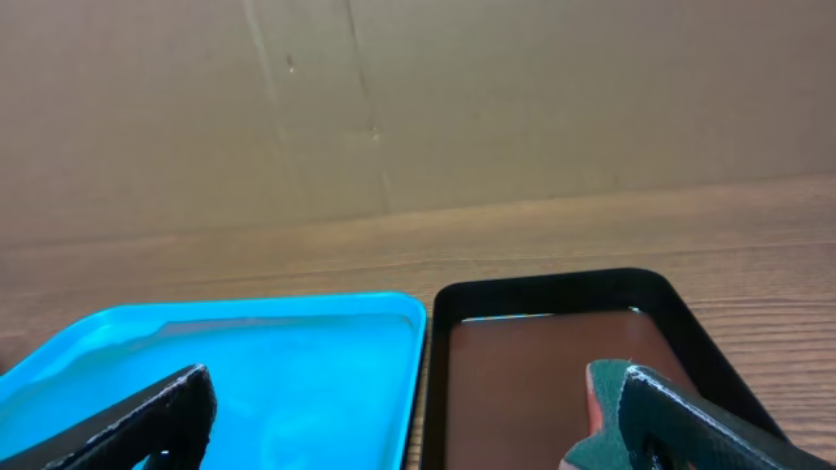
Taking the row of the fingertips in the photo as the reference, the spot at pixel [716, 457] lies below it.
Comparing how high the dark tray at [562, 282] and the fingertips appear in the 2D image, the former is higher.
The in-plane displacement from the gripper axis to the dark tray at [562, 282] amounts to 12.6 cm right and 11.9 cm down.
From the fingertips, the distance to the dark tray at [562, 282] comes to 29.9 cm.
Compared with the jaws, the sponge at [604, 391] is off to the right.
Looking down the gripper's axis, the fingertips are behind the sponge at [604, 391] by 14.1 cm.
